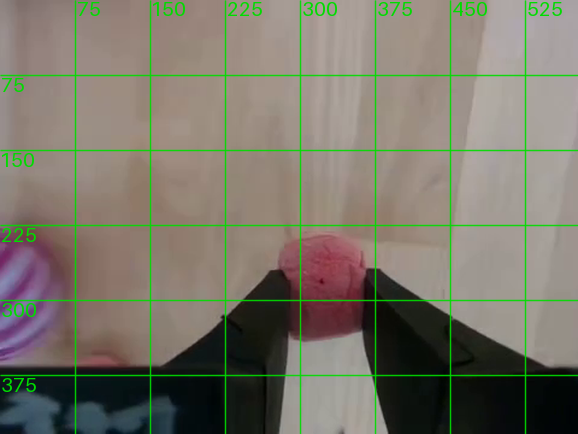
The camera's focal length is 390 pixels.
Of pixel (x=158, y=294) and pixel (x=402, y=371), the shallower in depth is pixel (x=402, y=371).
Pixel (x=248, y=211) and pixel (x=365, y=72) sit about 3 in from each other.
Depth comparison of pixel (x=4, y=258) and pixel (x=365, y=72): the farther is pixel (x=365, y=72).
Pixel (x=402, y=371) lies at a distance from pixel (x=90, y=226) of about 6 in.
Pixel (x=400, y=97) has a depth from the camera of 6 in.
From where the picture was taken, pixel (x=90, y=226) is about 7 in away.
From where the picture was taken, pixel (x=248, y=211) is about 7 in away.
